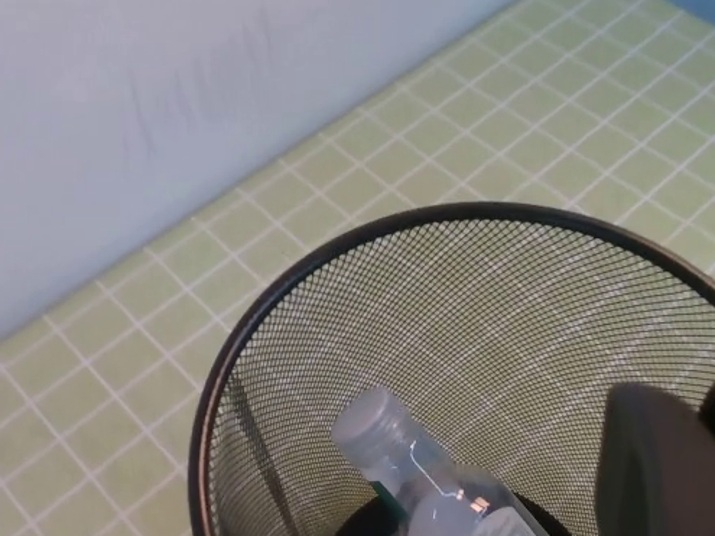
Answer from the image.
Looking from the camera, how much further away is point (709,213) than point (694,434)? -> Point (709,213) is more remote from the camera than point (694,434) by 587mm.
Is point (551,42) nearer the camera than point (46,276), or is it the reverse? -> Weighing point (551,42) against point (46,276) for camera distance, the nearer is point (46,276).
Could you work out the distance between point (551,42) and point (428,117)? -> The vector from point (551,42) to point (428,117) has a length of 140mm.
Of point (465,236) and point (428,117), which sits deeper in the scene? -> For point (465,236) versus point (428,117), the deeper object is point (428,117).
I'd like the distance from the camera to point (291,406). -> The depth of point (291,406) is 420mm.
What's the as-the-crow-flies distance from point (291,406) to point (709,213)? -> In the real scene, point (291,406) and point (709,213) are separated by 416mm, point to point.
